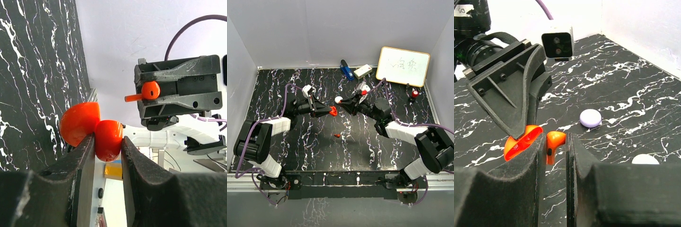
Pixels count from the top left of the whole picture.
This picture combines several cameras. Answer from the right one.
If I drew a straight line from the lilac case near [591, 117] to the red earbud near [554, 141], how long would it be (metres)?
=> It comes to 0.287 m.
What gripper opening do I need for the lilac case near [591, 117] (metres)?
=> Close to 0.050 m.
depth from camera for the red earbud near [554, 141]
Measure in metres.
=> 0.140 m from the camera.
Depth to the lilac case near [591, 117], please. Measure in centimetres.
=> About 41.9 cm from the camera.
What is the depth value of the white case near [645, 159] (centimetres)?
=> Around 33.9 cm.
